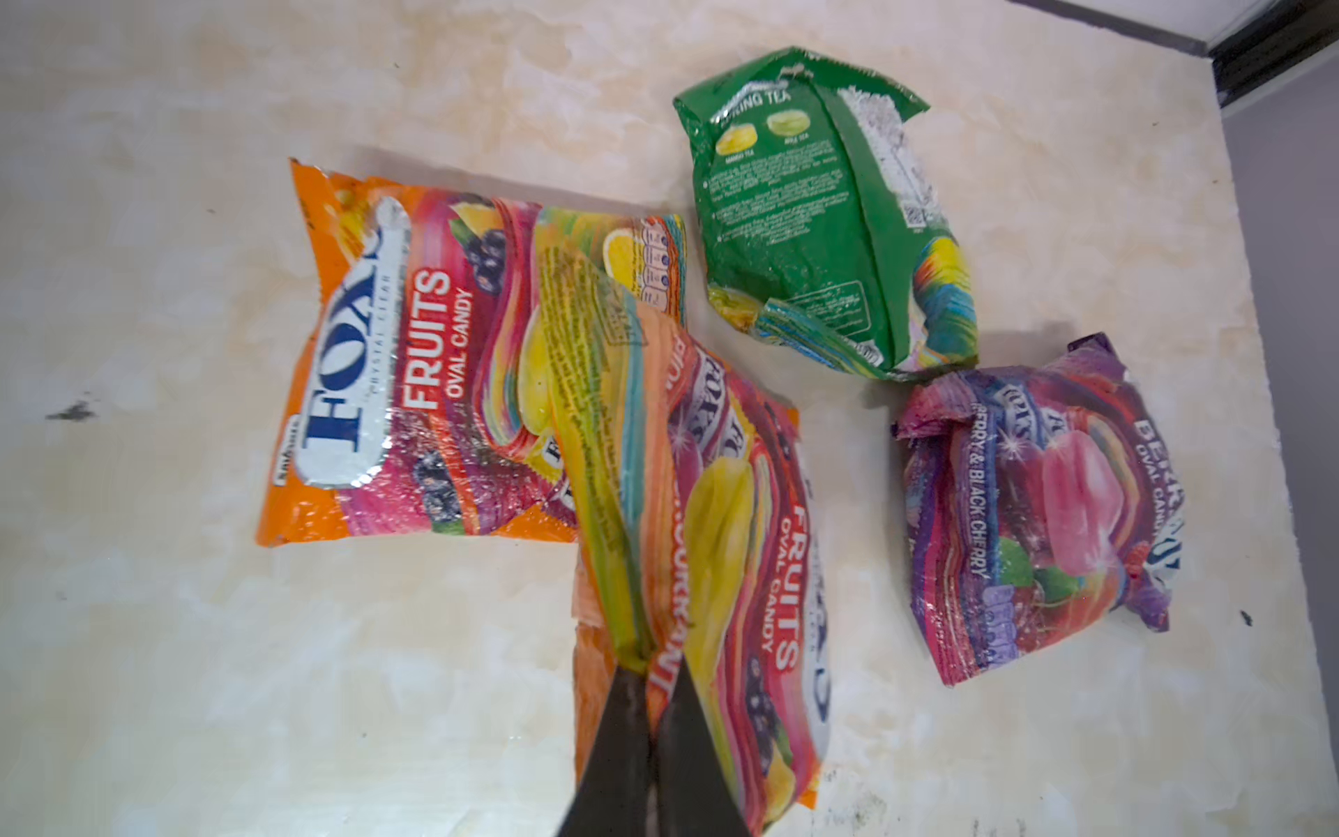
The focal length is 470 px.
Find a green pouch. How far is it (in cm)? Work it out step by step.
Pixel: (834, 259)
Opposite edges: (796, 47), (854, 372)
Size in the image = √((854 - 796)² + (372 - 47)²) = 330 px
Real size ≈ 13.7 cm
Depth = focal length · real size / size in the image = 470 · 13.7 / 330 = 19.5 cm
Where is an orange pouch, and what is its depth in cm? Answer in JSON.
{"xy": [415, 443], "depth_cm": 15.8}
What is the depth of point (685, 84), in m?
0.24
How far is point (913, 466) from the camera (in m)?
0.21
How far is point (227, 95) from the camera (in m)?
0.20
